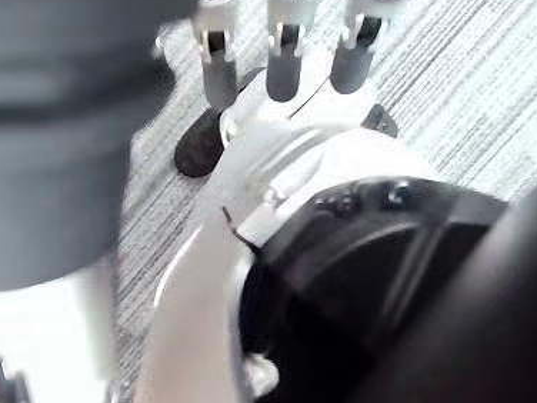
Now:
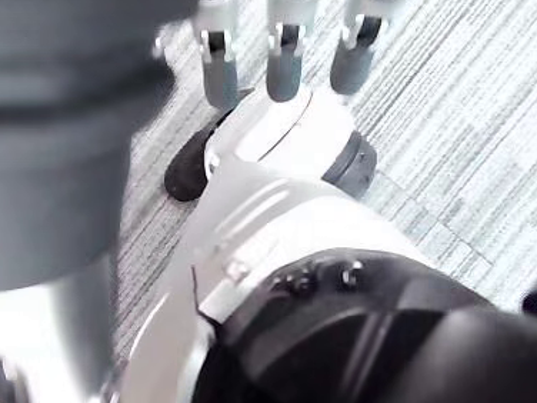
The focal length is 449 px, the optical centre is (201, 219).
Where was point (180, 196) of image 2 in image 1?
[190, 172]
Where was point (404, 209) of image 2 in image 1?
hidden
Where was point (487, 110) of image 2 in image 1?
[503, 100]
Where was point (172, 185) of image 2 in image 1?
[182, 160]
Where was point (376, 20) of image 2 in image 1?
on the gripper
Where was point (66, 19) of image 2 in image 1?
on the gripper
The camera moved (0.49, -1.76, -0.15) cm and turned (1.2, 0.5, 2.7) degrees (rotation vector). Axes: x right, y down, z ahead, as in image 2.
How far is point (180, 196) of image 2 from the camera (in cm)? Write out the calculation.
In image 1: (190, 172)
Lens distortion: small
Corrected for the turn = (190, 172) rotated by (-1.2, -0.5, -2.7) degrees = (184, 182)
Parallax in y = 182 - 196 = -14 px
Pixels from centre = 182 - 219 = -37 px
Depth = (focal length × move down - pixels from centre × move ahead) / parallax = (449 × (-1.76) - (-37) × (-0.15)) / (-14) = (-790.24 - 5.55) / (-14) = -795.79 / (-14) = 56.8 cm
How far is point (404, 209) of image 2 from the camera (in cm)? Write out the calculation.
In image 1: hidden, so can't triangulate
Depth by eye ≈ 65.1 cm
